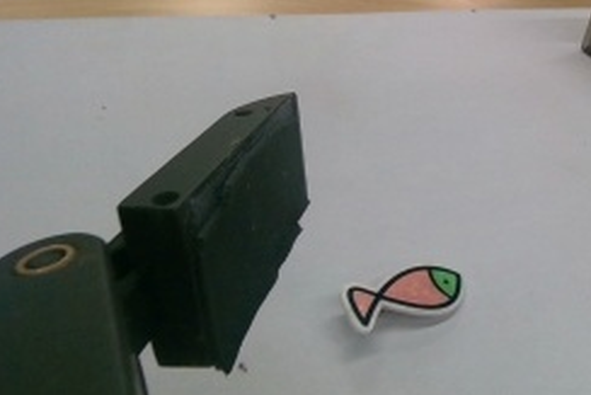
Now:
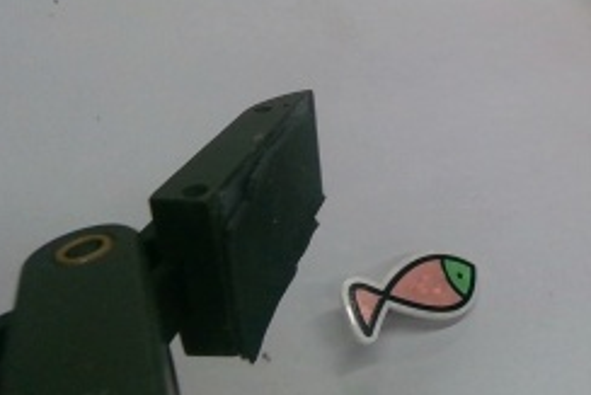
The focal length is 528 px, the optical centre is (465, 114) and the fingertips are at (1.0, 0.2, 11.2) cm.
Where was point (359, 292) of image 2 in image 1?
[356, 293]
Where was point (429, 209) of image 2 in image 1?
[418, 233]
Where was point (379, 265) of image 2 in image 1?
[374, 277]
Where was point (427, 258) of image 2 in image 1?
[416, 268]
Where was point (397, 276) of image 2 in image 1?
[389, 282]
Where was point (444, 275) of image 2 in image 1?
[432, 281]
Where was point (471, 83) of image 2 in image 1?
[454, 136]
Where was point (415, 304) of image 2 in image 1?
[406, 302]
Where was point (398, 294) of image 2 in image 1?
[390, 295]
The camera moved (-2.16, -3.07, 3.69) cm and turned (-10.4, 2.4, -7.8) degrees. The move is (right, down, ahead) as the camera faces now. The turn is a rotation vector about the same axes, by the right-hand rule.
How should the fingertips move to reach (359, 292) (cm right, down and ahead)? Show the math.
Same point in image 1: (356, 293)
Lens distortion: small
Corrected for the turn = (356, 293) rotated by (10.4, -2.4, 7.8) degrees = (321, 176)
Parallax in y = 176 - 292 = -116 px
Pixels from centre = 176 - 114 = 62 px
Depth = (focal length × move down - pixels from centre × move ahead) / parallax = (528 × (-3.07) - 62 × 3.69) / (-116) = (-1620.96 - 228.78) / (-116) = -1849.74 / (-116) = 15.9 cm
Right of the camera = (x - centre x) × depth / focal length = (359 - 465) × 15.9 / 528 = -3.2 cm
Down from the camera = (y - centre y) × depth / focal length = (292 - 114) × 15.9 / 528 = 5.4 cm
From the fingertips = (right, down, depth) - fingertips = (-3.2, 5.4, 15.9) - (1.0, 0.2, 11.2) = (-4.2, 5.2, 4.7) cm
Between the fingers? no
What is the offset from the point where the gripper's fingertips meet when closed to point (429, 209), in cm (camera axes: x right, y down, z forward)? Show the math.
Same point in image 1: (418, 233)
Lens distortion: small
Corrected for the turn = (418, 233) rotated by (10.4, -2.4, 7.8) degrees = (388, 127)
Parallax in y = 127 - 209 = -82 px
Pixels from centre = 127 - 114 = 13 px
Depth = (focal length × move down - pixels from centre × move ahead) / parallax = (528 × (-3.07) - 13 × 3.69) / (-82) = (-1620.96 - 47.97) / (-82) = -1668.93 / (-82) = 20.4 cm
Right of the camera = (x - centre x) × depth / focal length = (429 - 465) × 20.4 / 528 = -1.4 cm
Down from the camera = (y - centre y) × depth / focal length = (209 - 114) × 20.4 / 528 = 3.7 cm
From the fingertips = (right, down, depth) - fingertips = (-1.4, 3.7, 20.4) - (1.0, 0.2, 11.2) = (-2.4, 3.5, 9.2) cm
Between the fingers? no
